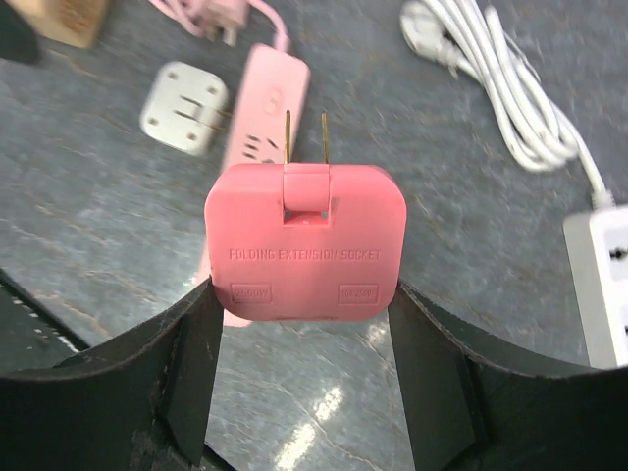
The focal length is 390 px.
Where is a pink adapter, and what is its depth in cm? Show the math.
Pixel: (306, 242)
Opposite edges: (205, 216), (405, 216)
Size in pixels = 405 - 205 = 200 px
Actual size ≈ 6.3 cm
Distance from the camera = focal length * actual size / size in pixels = 390 * 6.3 / 200 = 12.3 cm
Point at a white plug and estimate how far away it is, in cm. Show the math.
Pixel: (182, 113)
Opposite edges: (168, 145), (199, 70)
Size in pixels = sqrt((199 - 168)^2 + (145 - 70)^2) = 81 px
Actual size ≈ 6.5 cm
Distance from the camera = focal length * actual size / size in pixels = 390 * 6.5 / 81 = 31.3 cm
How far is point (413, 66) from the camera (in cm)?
30.0
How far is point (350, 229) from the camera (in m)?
0.122
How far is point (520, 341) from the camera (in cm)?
28.1
